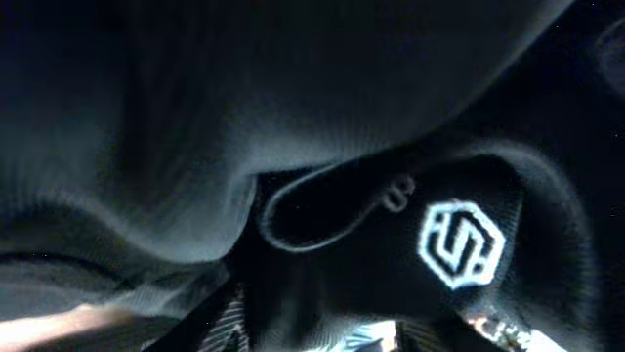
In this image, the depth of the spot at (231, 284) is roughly 9.2 centimetres.
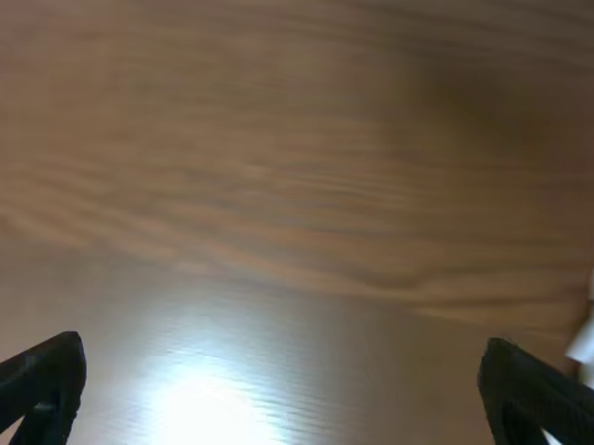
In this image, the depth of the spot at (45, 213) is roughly 32.1 centimetres.
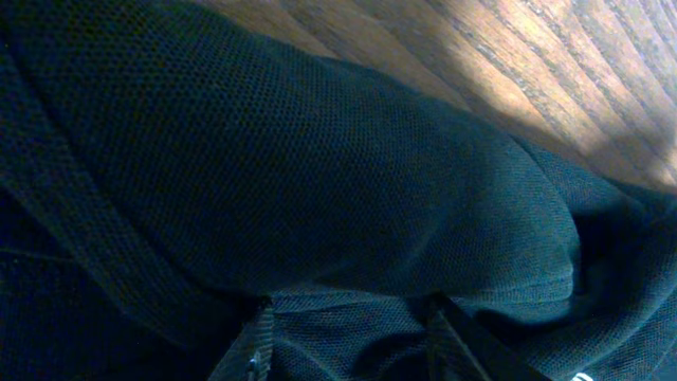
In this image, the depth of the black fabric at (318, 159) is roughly 7.4 centimetres.
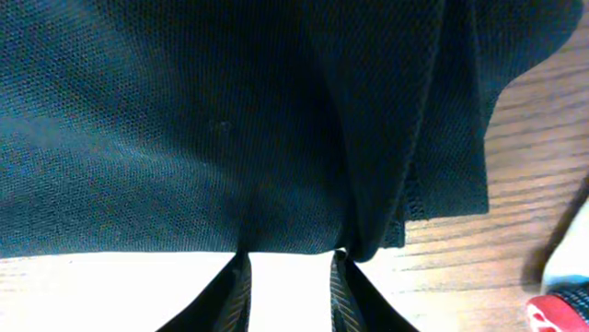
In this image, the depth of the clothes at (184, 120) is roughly 8.1 centimetres.
